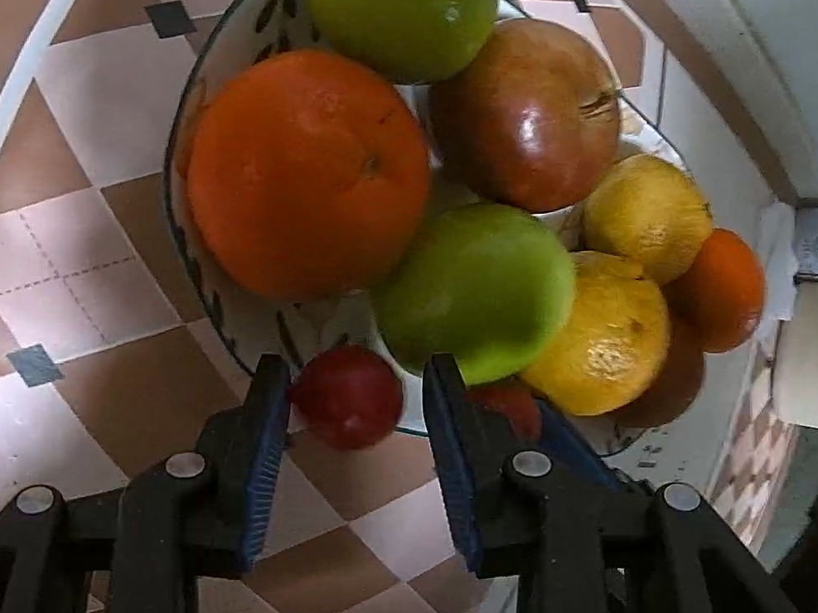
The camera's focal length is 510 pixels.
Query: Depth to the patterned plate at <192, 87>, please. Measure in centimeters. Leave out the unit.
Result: 13
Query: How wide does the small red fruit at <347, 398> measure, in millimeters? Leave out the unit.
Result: 27
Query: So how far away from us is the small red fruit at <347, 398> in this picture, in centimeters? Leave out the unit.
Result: 12
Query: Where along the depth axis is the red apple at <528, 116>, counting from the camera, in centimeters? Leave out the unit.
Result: 13
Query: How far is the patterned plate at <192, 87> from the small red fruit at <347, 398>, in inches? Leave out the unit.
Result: 3
